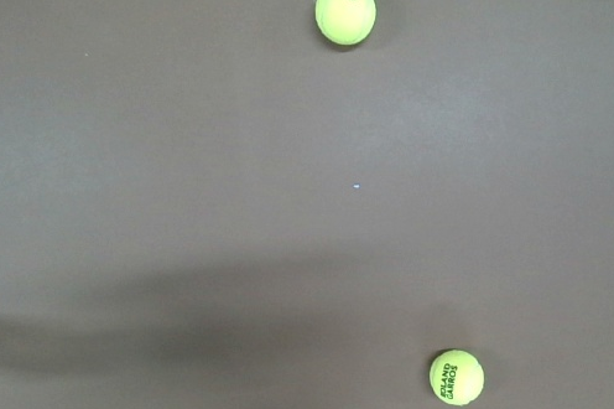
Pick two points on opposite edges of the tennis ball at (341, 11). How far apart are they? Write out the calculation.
Real size ≈ 6.6 cm
Opposite edges: (316, 11), (375, 11)
Apparent size = 375 - 316 = 59 px
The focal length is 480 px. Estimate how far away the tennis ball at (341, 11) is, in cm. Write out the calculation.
Distance = focal length * real size / apparent size = 480 * 6.6 / 59 = 53.7 cm
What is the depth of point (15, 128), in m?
0.592
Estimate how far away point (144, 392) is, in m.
0.653
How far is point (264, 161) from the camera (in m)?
0.601
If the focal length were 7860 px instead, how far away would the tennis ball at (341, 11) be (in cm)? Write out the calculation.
Distance = focal length * real size / apparent size = 7860 * 6.6 / 59 = 879.3 cm
